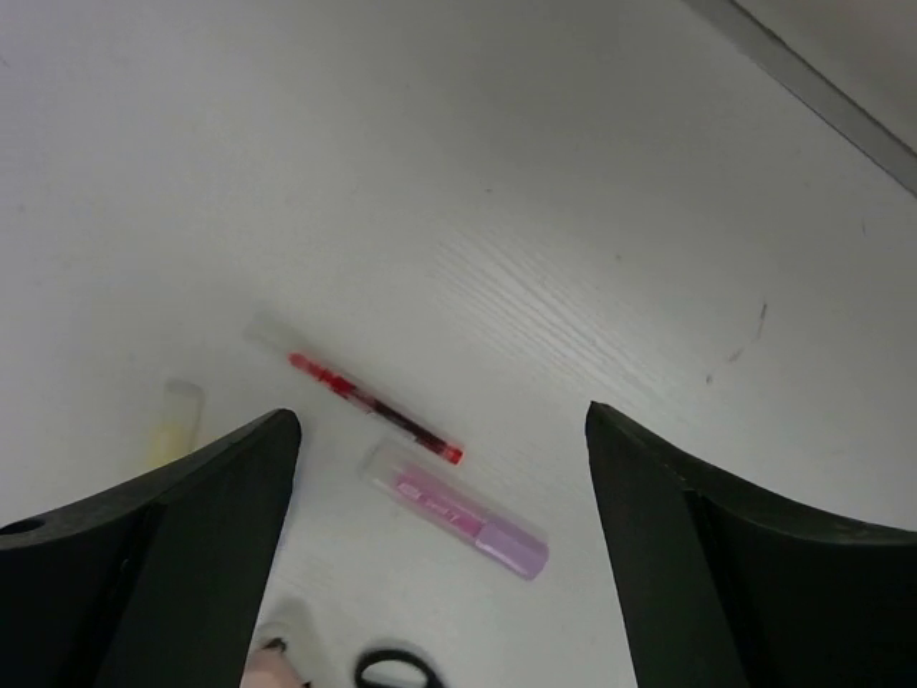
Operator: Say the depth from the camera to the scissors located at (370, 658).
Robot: 0.330 m
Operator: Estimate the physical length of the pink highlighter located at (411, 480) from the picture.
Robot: 0.118 m
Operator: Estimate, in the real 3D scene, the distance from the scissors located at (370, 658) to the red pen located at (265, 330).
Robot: 0.201 m
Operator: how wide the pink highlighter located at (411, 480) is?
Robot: 0.027 m
